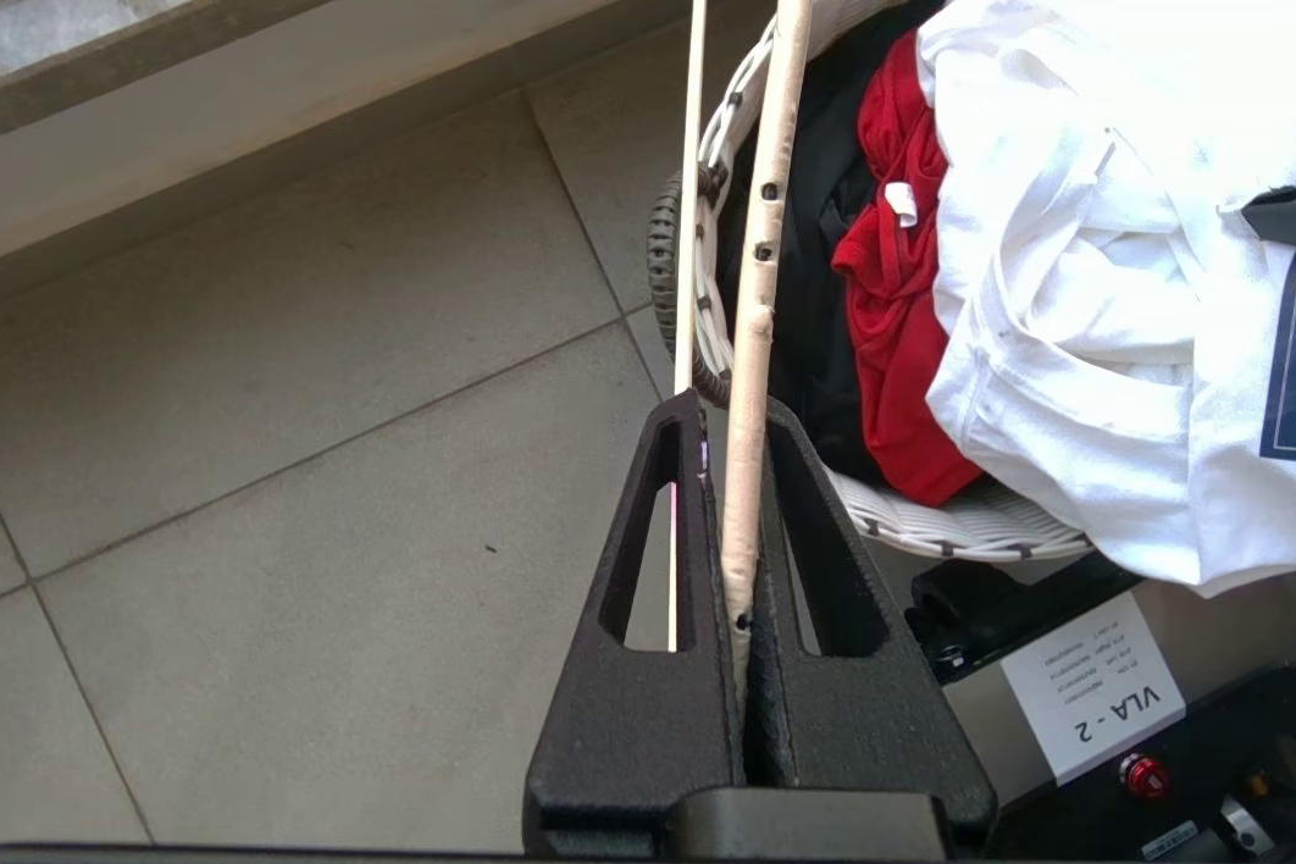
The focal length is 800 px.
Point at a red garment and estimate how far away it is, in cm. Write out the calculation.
Location: (887, 254)
Edge pixels: (874, 76), (921, 503)
Size in the image = √((921 - 874)² + (503 - 76)²) = 430 px
Real size ≈ 24.7 cm
Depth = focal length × real size / size in the image = 800 × 24.7 / 430 = 46.0 cm
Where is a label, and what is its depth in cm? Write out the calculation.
Location: (1100, 697)
Edge pixels: (1029, 722), (1160, 654)
Size in the image = √((1160 - 1029)² + (722 - 654)²) = 148 px
Real size ≈ 9.7 cm
Depth = focal length × real size / size in the image = 800 × 9.7 / 148 = 52.4 cm
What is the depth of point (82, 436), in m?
0.714
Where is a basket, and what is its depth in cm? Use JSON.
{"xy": [991, 526], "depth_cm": 46.4}
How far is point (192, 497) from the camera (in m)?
0.721
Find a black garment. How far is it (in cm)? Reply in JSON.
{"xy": [828, 178], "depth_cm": 44.6}
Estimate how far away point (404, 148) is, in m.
0.728
